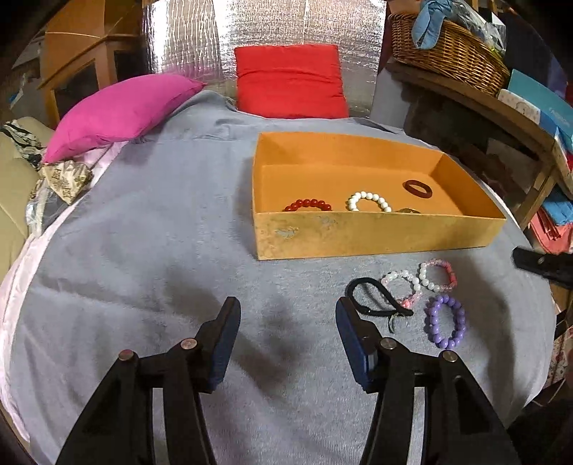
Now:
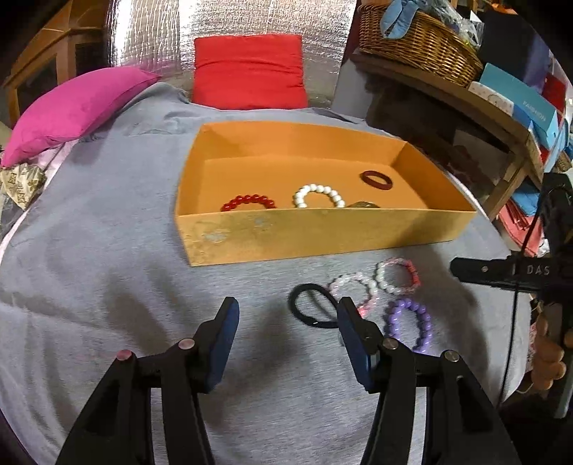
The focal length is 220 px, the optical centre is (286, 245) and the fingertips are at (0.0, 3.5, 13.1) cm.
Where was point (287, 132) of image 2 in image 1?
[335, 143]
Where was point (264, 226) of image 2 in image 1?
[328, 225]
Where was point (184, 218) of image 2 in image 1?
[261, 215]
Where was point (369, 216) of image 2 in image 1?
[414, 221]
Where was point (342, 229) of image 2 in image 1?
[391, 232]
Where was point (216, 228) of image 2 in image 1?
[288, 226]
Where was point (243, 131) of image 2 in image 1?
[296, 140]
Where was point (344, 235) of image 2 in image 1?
[392, 237]
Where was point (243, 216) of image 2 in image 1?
[312, 216]
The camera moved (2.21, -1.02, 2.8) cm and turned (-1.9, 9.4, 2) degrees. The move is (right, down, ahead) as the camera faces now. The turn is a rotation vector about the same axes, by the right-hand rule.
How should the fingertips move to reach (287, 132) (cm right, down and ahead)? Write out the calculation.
In image 1: (335, 143)
Lens distortion: too large to triangulate
Depth by eye ≈ 30.0 cm
Right of the camera ≈ 0.1 cm
Down from the camera ≈ -17.0 cm
Offset = (right, down, depth) − fingertips = (0.1, -17.0, 30.0) − (0.0, 3.5, 13.1) = (0.1, -20.5, 16.9) cm
Would the fingertips close on that exact spot? no
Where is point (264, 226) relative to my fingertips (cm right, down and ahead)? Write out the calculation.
In image 1: (328, 225)
Lens distortion: small
With the camera's turn undone = (328, 225) rotated by (1.9, -9.4, -2) degrees = (291, 217)
Shift in x = 291 − 264 = 27 px
Pixels from centre = 291 − 286 = 5 px
Depth = (focal length × move right − pixels from centre × move ahead) ÷ shift = (220 × 2.21 − 5 × 2.8) ÷ 27 = (486.2 − 14) ÷ 27 = 472.2 ÷ 27 = 17.5 cm
Right of the camera = (x − centre x) × depth ÷ focal length = (264 − 286) × 17.5 ÷ 220 = -1.8 cm
Down from the camera = (y − centre y) × depth ÷ focal length = (226 − 245) × 17.5 ÷ 220 = -1.5 cm
Offset = (right, down, depth) − fingertips = (-1.8, -1.5, 17.5) − (0.0, 3.5, 13.1) = (-1.8, -5.0, 4.4) cm
Would the fingertips close on that exact spot? no
